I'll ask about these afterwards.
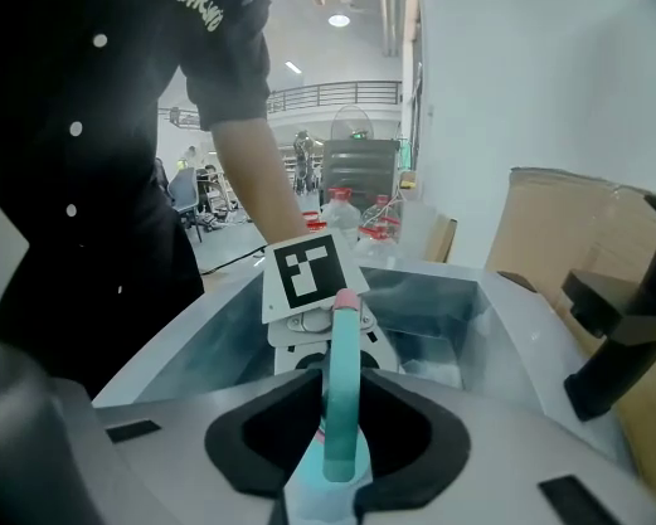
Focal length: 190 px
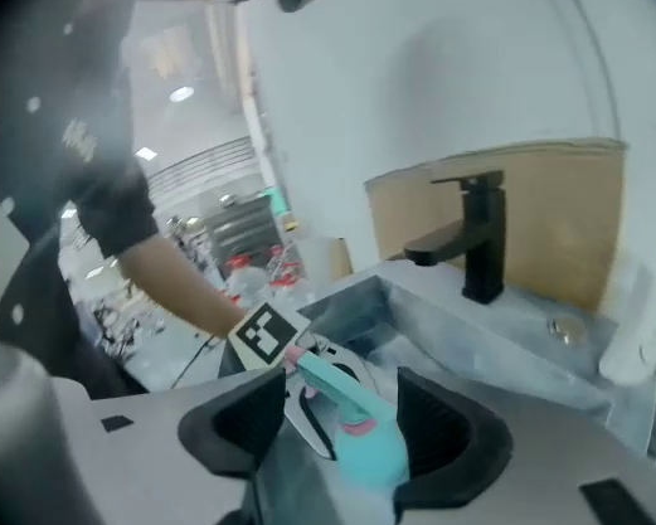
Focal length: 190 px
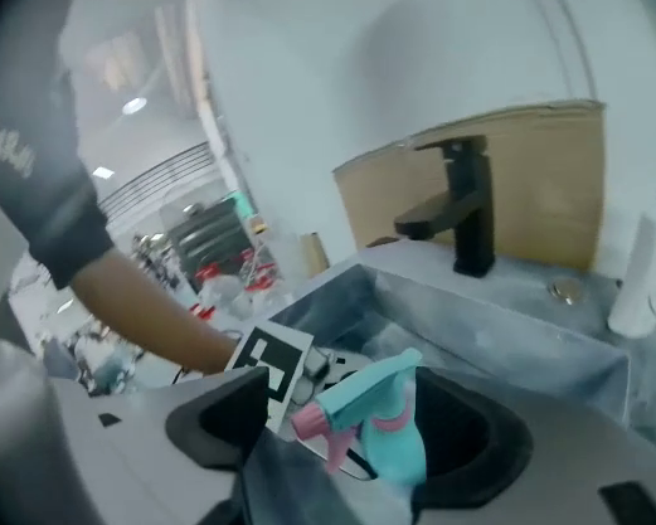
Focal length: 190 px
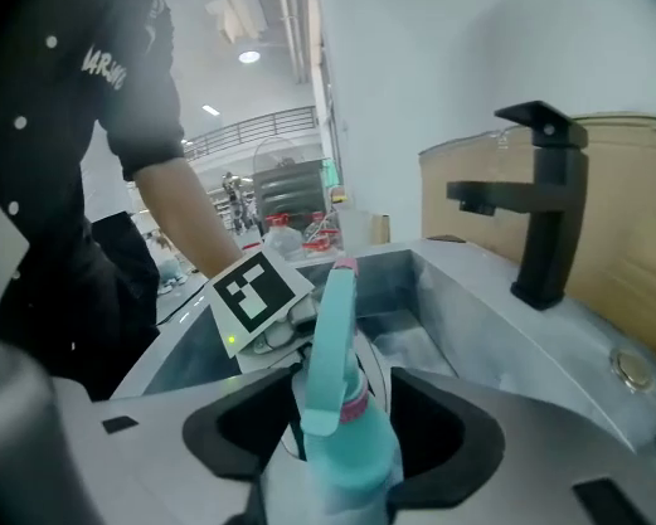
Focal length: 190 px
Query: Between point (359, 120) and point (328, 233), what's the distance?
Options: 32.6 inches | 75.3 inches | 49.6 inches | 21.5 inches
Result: 32.6 inches
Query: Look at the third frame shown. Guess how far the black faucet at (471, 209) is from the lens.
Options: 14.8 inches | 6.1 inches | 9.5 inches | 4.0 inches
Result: 6.1 inches
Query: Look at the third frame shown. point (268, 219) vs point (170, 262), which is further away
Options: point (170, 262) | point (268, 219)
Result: point (170, 262)
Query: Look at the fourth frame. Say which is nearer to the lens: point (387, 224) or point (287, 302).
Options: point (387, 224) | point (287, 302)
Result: point (287, 302)
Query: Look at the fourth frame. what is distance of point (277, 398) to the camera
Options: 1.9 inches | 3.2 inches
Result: 3.2 inches
